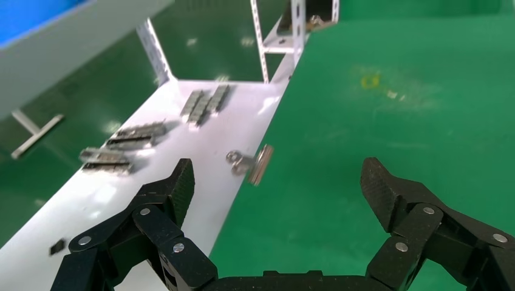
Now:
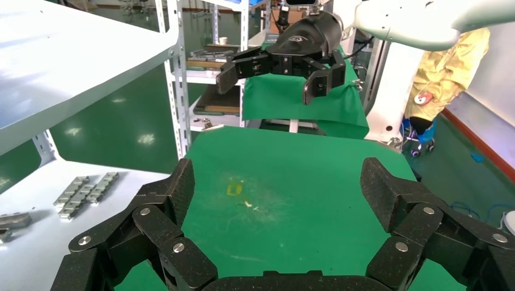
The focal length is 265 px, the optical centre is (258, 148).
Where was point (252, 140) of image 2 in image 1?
[378, 31]
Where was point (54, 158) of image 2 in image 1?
[168, 78]
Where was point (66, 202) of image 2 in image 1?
[190, 113]
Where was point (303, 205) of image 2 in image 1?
[467, 91]
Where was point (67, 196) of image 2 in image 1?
[189, 108]
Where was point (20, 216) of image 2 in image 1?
[157, 125]
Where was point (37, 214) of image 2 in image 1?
[170, 124]
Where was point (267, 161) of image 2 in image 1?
[402, 50]
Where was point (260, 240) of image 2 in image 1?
[420, 129]
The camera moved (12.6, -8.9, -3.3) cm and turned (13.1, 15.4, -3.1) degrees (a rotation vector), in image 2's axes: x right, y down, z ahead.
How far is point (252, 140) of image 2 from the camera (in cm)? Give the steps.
In image 1: (378, 31)
Lens distortion: small
Without the rotation = (378, 31) rotated by (-13.1, -15.4, 3.1) degrees = (298, 108)
Disparity in x = 298 - 252 = 46 px
Pixels from centre = 298 - 258 = 40 px
Depth = (focal length * move right - pixels from centre * move ahead) / disparity = (265 * 12.6 - 40 * (-3.3)) / 46 = (3339 - (-132)) / 46 = 3471 / 46 = 75.5 cm
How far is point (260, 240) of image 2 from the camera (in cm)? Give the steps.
In image 1: (420, 129)
Lens distortion: small
Without the rotation = (420, 129) rotated by (-13.1, -15.4, 3.1) degrees = (334, 195)
Disparity in x = 334 - 260 = 74 px
Pixels from centre = 334 - 258 = 76 px
Depth = (focal length * move right - pixels from centre * move ahead) / disparity = (265 * 12.6 - 76 * (-3.3)) / 74 = (3339 - (-250.8)) / 74 = 3589.8 / 74 = 48.5 cm
